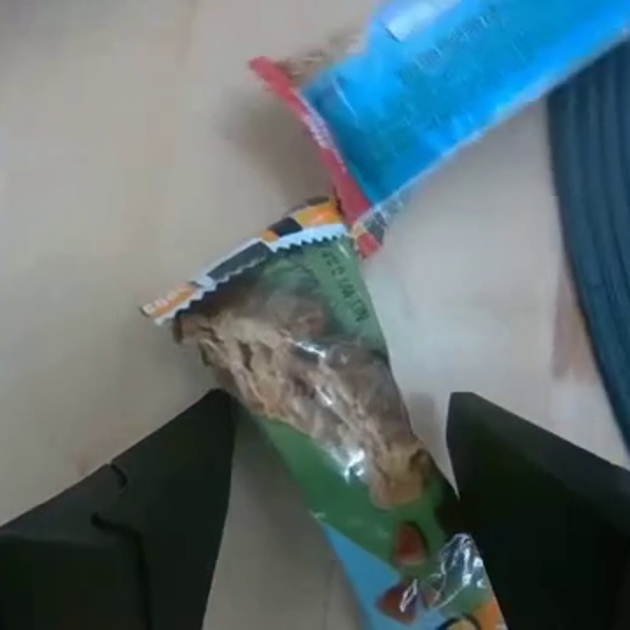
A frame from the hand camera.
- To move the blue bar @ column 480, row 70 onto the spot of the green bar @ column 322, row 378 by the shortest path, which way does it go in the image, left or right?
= left
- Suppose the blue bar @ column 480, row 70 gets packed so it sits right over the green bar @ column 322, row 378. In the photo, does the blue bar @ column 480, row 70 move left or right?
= left
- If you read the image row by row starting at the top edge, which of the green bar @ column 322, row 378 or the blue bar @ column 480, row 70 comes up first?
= the blue bar
